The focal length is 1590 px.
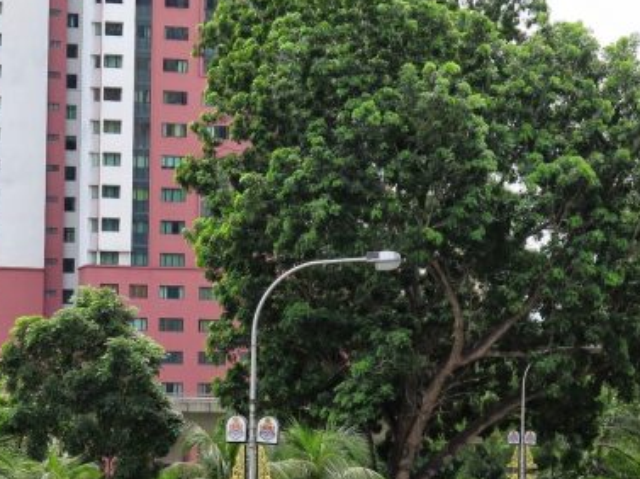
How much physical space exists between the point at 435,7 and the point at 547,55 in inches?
172

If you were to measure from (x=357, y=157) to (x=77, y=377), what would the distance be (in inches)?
604

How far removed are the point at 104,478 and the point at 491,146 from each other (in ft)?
69.5

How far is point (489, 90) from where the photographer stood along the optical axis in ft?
187

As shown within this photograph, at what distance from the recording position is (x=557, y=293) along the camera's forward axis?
181 ft

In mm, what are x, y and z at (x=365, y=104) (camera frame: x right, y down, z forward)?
(1495, -4466, 53509)

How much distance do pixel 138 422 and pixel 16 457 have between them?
16.6 meters

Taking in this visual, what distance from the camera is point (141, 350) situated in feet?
205

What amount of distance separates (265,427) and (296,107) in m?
25.6

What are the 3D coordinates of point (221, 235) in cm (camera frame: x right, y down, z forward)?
(-351, -16, 5677)

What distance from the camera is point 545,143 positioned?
5546 cm

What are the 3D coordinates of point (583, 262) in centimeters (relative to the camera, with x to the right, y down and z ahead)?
(881, 80, 5469)

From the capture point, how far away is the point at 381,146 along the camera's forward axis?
5389cm

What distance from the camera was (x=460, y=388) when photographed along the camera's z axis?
201 feet

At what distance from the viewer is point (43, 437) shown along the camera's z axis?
204ft

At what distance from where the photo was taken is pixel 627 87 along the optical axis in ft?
190

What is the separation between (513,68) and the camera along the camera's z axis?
57.2 metres

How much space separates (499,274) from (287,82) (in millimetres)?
10088
